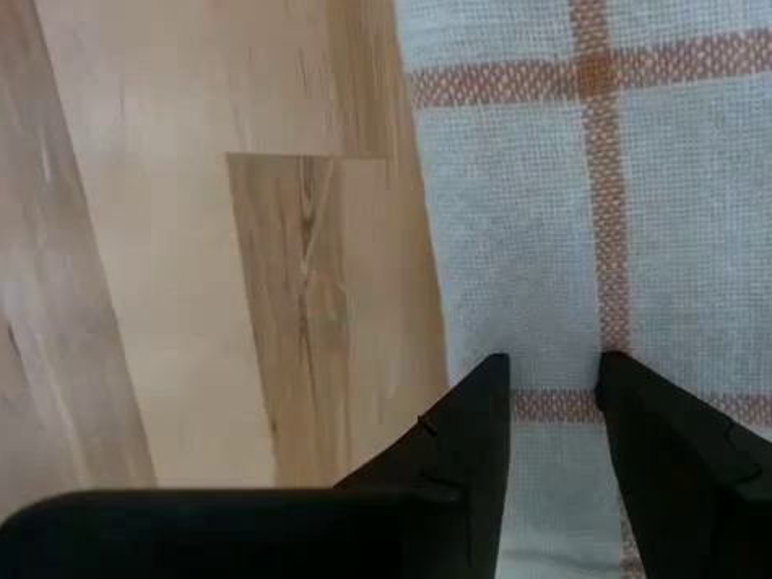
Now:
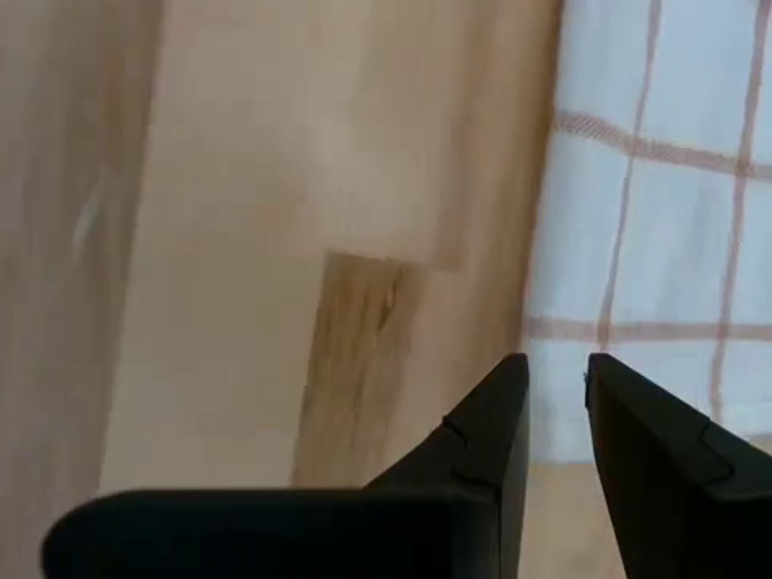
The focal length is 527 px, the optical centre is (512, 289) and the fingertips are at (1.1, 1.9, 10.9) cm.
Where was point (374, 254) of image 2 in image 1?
[276, 152]
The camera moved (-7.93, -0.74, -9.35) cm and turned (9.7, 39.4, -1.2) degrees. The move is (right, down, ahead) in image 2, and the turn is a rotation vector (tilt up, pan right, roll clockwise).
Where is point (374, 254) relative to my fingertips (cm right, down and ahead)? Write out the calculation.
Match in image 1: (276, 152)
Lens distortion: small
Corrected for the turn = (276, 152) rotated by (-9.7, -39.4, 1.2) degrees = (-491, 146)
Disparity in x = -491 - 374 = -865 px
Pixels from centre = -491 - 512 = -1003 px
Depth = (focal length · move right - pixels from centre · move ahead) / disparity = (527 · (-7.93) - (-1003) · (-9.35)) / (-865) = (-4179.11 - 9378.05) / (-865) = -13557.16 / (-865) = 15.7 cm
Right of the camera = (x - centre x) · depth / focal length = (374 - 512) · 15.7 / 527 = -4.1 cm
Down from the camera = (y - centre y) · depth / focal length = (254 - 289) · 15.7 / 527 = -1.0 cm
From the fingertips = (right, down, depth) - fingertips = (-4.1, -1.0, 15.7) - (1.1, 1.9, 10.9) = (-5.2, -2.9, 4.8) cm
Is that point where the fingertips would close? no
